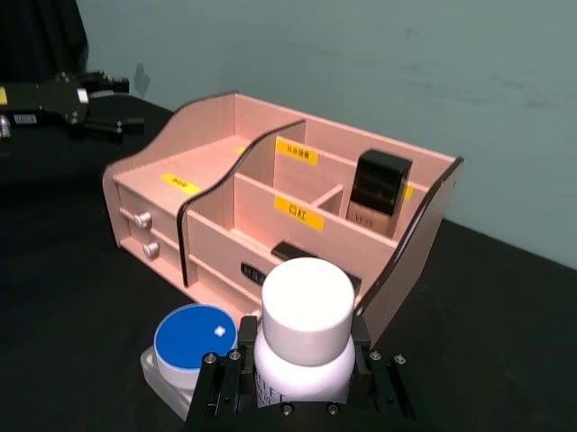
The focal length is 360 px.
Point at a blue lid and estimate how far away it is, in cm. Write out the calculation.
Location: (195, 330)
Endpoints: (158, 354), (230, 316)
Apparent size = √((230 − 158)² + (354 − 316)²) = 81 px
Actual size ≈ 5.1 cm
Depth = focal length × actual size ÷ apparent size = 360 × 5.1 ÷ 81 = 22.7 cm
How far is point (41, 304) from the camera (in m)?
0.312
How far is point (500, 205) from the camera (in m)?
0.453
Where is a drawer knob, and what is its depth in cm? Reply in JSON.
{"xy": [151, 249], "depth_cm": 35.1}
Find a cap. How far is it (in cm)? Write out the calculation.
Location: (307, 292)
Endpoints: (300, 363), (312, 258)
Apparent size = √((312 − 300)² + (363 − 258)²) = 106 px
Actual size ≈ 3.9 cm
Depth = focal length × actual size ÷ apparent size = 360 × 3.9 ÷ 106 = 13.2 cm
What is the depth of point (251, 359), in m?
0.141
